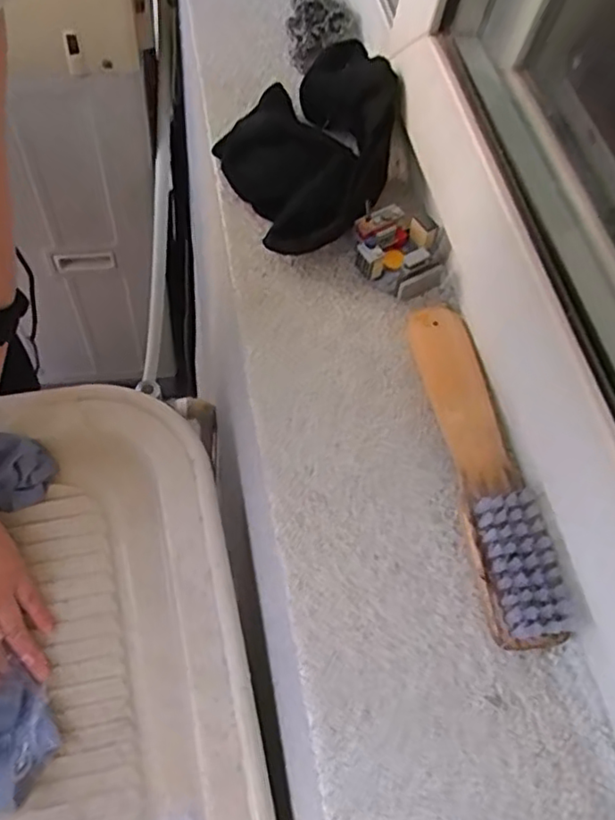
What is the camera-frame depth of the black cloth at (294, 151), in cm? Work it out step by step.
Opposite edges: (230, 188), (398, 76)
True size across the line of sight ≈ 14.1 cm
Size in pixels = sqrt((398 - 230)^2 + (188 - 76)^2) = 202 px
Focal length ≈ 640 px
Distance from the camera = focal length * true size / size in pixels = 640 * 14.1 / 202 = 44.7 cm
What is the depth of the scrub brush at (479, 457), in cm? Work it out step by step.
Opposite edges: (440, 305), (540, 647)
True size across the line of sight ≈ 19.9 cm
Size in pixels = sqrt((540 - 440)^2 + (647 - 305)^2) = 356 px
Distance from the camera = focal length * true size / size in pixels = 640 * 19.9 / 356 = 35.8 cm
